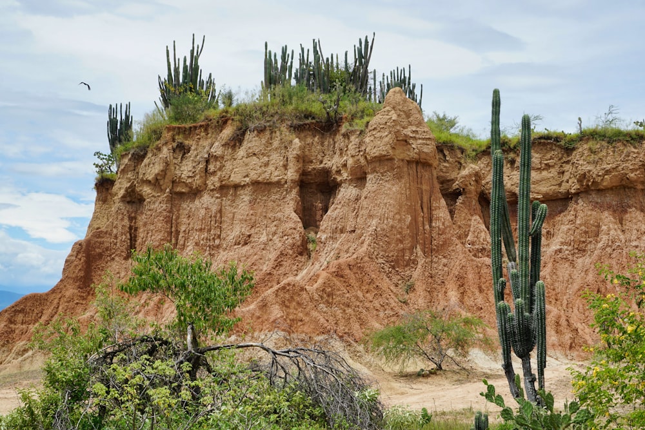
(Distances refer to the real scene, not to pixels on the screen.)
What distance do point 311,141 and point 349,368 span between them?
18678mm

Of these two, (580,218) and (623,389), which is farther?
(580,218)

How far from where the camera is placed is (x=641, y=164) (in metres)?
29.8

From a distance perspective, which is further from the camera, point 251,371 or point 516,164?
point 516,164

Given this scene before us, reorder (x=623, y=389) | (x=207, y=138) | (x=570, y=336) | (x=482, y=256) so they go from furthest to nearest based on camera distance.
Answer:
(x=207, y=138) → (x=482, y=256) → (x=570, y=336) → (x=623, y=389)

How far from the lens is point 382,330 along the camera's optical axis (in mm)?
23281

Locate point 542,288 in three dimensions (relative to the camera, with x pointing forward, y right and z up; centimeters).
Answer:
(1254, 383, -128)

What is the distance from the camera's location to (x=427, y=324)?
23203 millimetres

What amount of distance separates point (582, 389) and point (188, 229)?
23132 mm

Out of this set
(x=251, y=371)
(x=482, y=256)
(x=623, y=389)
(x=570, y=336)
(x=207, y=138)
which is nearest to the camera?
(x=623, y=389)

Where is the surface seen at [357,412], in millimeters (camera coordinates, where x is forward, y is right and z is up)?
(12641, 616, -3472)

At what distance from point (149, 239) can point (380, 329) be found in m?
14.0

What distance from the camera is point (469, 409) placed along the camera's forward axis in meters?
15.9

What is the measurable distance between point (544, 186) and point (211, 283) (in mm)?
21458

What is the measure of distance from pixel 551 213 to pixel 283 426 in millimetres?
22990

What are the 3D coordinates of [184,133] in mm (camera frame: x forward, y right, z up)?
(34750, -6670, 3949)

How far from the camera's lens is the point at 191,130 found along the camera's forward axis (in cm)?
3472

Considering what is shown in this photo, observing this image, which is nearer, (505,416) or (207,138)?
(505,416)

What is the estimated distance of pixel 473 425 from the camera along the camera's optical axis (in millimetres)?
13438

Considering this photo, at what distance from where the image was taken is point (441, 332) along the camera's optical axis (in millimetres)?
22594

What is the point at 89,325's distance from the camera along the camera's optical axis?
1374cm

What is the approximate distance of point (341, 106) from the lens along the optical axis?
32.0 metres

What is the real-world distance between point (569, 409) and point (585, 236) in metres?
20.0
